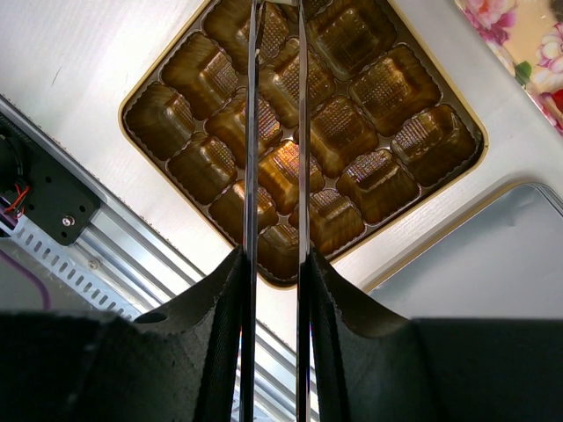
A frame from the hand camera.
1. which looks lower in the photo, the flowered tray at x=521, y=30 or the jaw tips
the jaw tips
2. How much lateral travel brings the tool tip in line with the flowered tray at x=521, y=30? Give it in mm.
right 156
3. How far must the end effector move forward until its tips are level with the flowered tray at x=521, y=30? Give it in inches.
5.9
